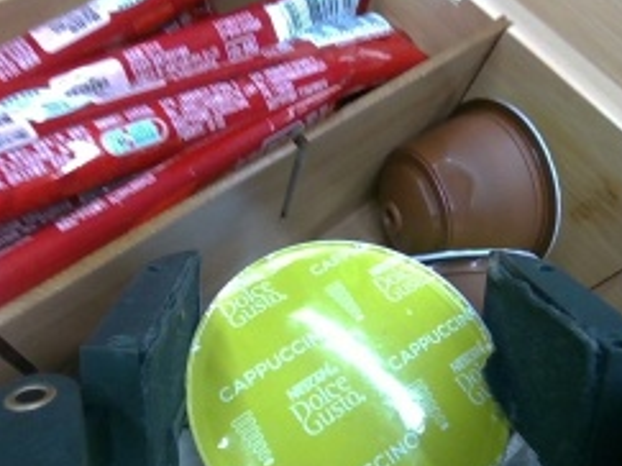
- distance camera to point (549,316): 7.3 cm.
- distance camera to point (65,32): 12.3 cm.
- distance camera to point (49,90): 11.3 cm.
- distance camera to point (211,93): 12.2 cm.
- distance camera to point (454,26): 15.6 cm.
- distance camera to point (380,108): 13.2 cm.
